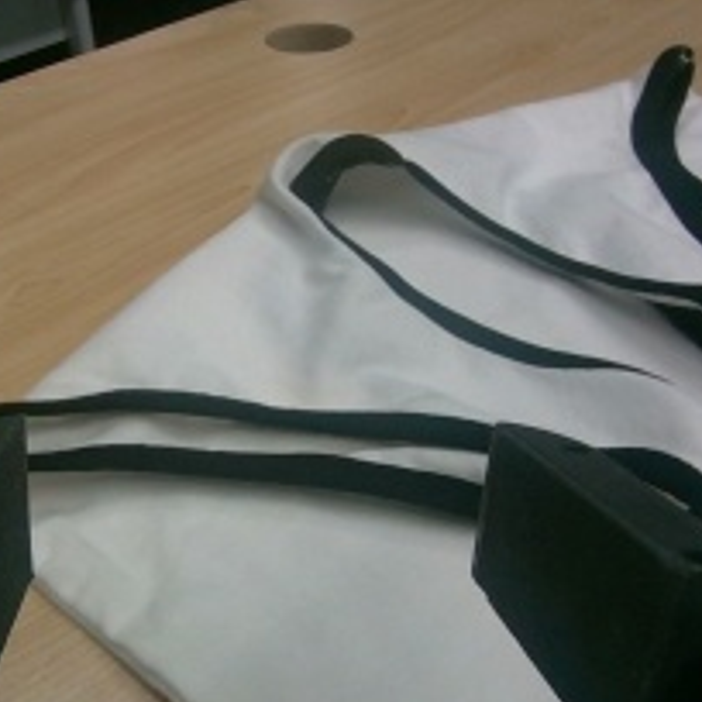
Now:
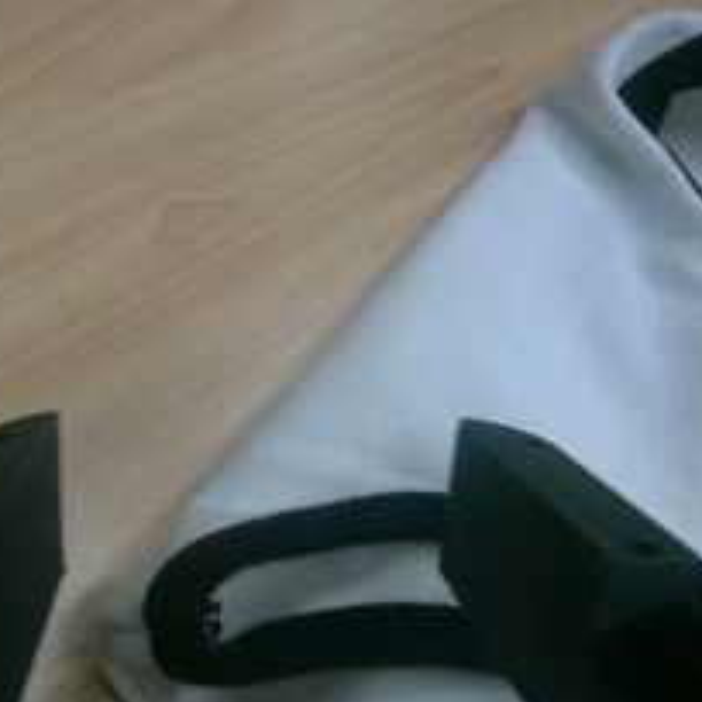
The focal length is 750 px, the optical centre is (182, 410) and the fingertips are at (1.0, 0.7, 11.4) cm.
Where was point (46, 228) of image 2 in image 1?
out of view
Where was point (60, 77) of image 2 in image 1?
out of view
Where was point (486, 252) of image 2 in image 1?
[203, 278]
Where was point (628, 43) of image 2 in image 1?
[288, 156]
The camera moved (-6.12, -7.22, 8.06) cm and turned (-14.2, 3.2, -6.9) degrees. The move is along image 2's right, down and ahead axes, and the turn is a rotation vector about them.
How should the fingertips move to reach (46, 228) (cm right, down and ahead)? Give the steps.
Same point in image 1: out of view, so can't triangulate
Depth by eye ≈ 16.4 cm
Right of the camera = (x - centre x) · depth / focal length = (46 - 182) · 16.4 / 750 = -3.0 cm
Down from the camera = (y - centre y) · depth / focal length = (228 - 410) · 16.4 / 750 = -4.0 cm
Offset = (right, down, depth) - fingertips = (-3.0, -4.0, 16.4) - (1.0, 0.7, 11.4) = (-4.0, -4.7, 5.0) cm
Is that point where the fingertips would close? no
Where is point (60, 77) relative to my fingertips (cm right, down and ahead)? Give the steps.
Same point in image 1: out of view, so can't triangulate
Depth by eye ≈ 19.3 cm
Right of the camera = (x - centre x) · depth / focal length = (60 - 182) · 19.3 / 750 = -3.1 cm
Down from the camera = (y - centre y) · depth / focal length = (77 - 410) · 19.3 / 750 = -8.6 cm
Offset = (right, down, depth) - fingertips = (-3.1, -8.6, 19.3) - (1.0, 0.7, 11.4) = (-4.1, -9.3, 7.9) cm
Is that point where the fingertips would close? no
